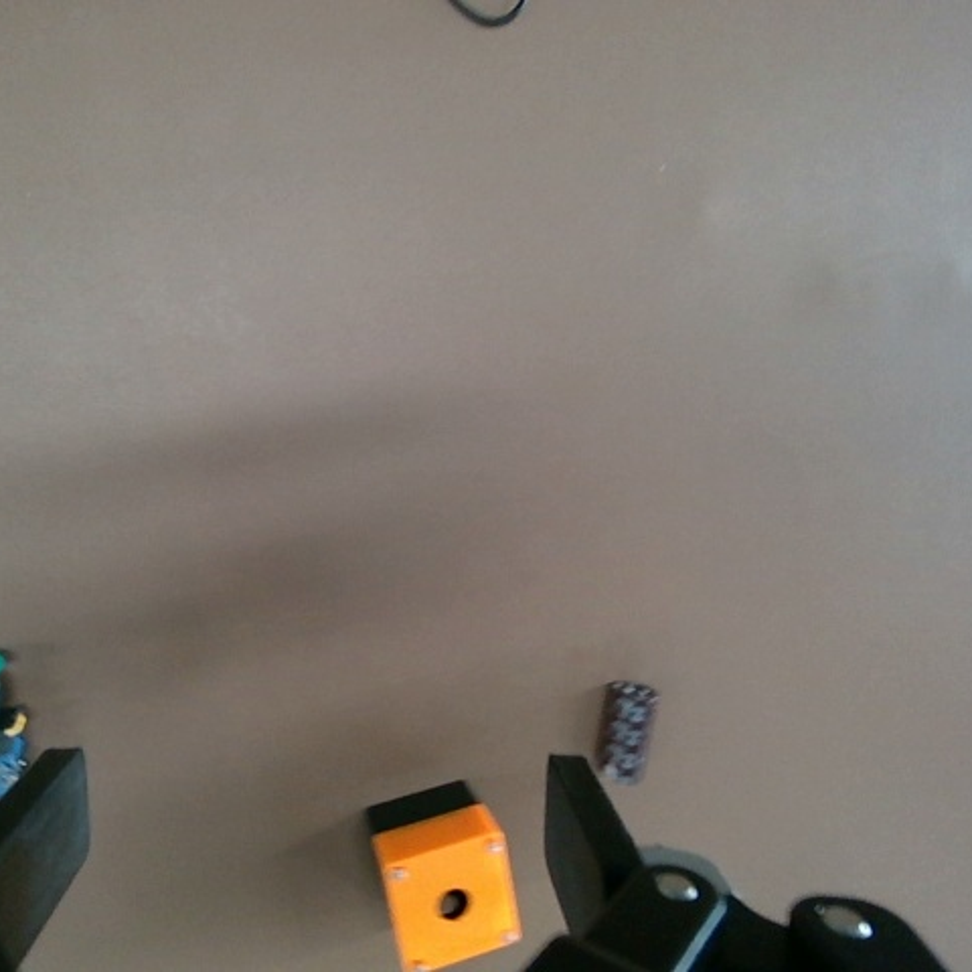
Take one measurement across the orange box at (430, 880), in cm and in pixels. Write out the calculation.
Real span: about 7.7 cm
Edge pixels: (385, 891), (509, 862)
Span in the image = sqrt((509 - 385)^2 + (891 - 862)^2) = 127 px
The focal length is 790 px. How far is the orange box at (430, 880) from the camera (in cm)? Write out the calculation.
Depth = focal length * real span / span in the image = 790 * 7.7 / 127 = 47.9 cm
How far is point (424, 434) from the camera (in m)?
0.48
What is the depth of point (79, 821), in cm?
17.4
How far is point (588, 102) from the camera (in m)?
0.47
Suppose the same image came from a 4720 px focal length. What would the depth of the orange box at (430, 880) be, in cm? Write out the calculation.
Depth = focal length * real span / span in the image = 4720 * 7.7 / 127 = 286.2 cm
